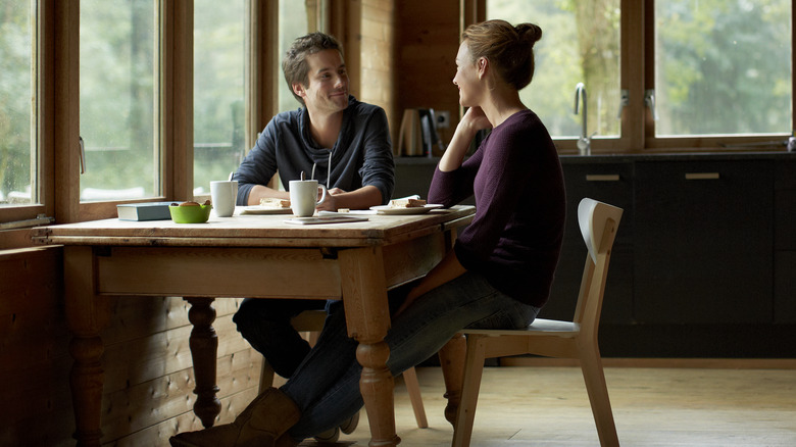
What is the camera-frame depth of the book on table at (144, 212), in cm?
426.8
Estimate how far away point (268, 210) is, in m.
4.626
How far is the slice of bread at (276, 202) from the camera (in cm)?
475.8
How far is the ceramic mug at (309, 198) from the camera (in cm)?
419.8
